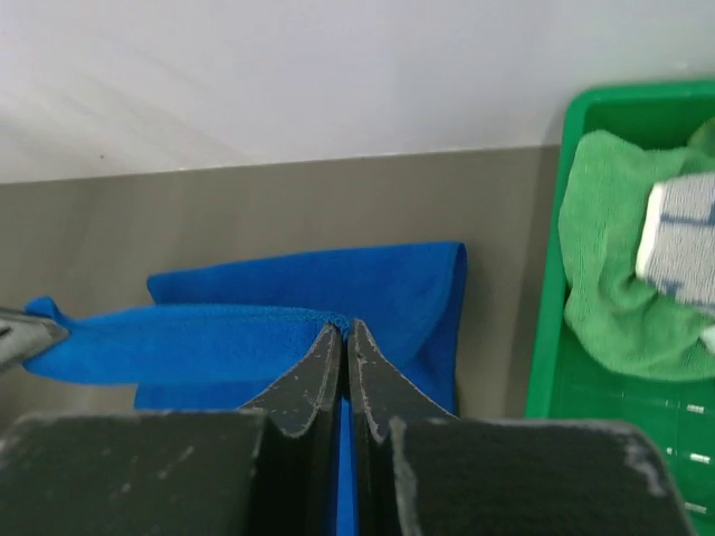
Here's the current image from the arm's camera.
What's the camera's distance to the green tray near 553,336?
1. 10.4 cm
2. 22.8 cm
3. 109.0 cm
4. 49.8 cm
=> 2
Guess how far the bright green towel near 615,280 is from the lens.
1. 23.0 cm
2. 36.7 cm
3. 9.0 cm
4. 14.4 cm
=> 1
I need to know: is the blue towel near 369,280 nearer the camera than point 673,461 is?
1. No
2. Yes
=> 1
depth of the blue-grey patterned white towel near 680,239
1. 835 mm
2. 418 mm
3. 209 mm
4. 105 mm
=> 3
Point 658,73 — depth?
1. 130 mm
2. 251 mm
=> 2
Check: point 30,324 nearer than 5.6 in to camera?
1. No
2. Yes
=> 1
